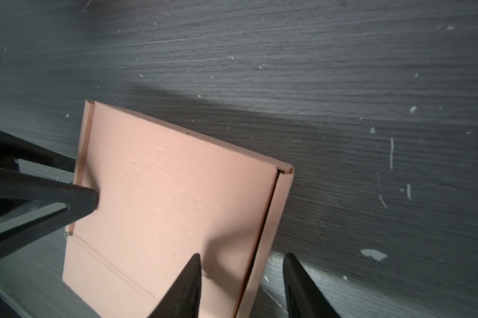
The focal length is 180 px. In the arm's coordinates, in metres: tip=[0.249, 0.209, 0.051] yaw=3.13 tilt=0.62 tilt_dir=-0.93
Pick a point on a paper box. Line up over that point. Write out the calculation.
Paper box: at (193, 194)
Where the gripper would land: (241, 262)
Gap right in the picture ≈ -0.027 m
Gap up in the picture ≈ 0.033 m
Picture right, in the arm's axes = (cos(yaw), sin(yaw)) = (cos(3.13), sin(3.13)) = (-1.000, 0.012)
Picture up, in the arm's axes = (-sin(yaw), cos(yaw)) = (-0.012, -1.000)
Move = gap right · picture right + gap up · picture up = -0.027 · (-1.000, 0.012) + 0.033 · (-0.012, -1.000) = (0.027, -0.033) m
New position = tip + move = (0.249, 0.209) + (0.027, -0.033) = (0.276, 0.176) m
Distance to move = √(0.027² + (-0.033)²) = 0.043 m
Lined up before the move (within 0.02 m)? 0.043 ≥ 0.02, so no
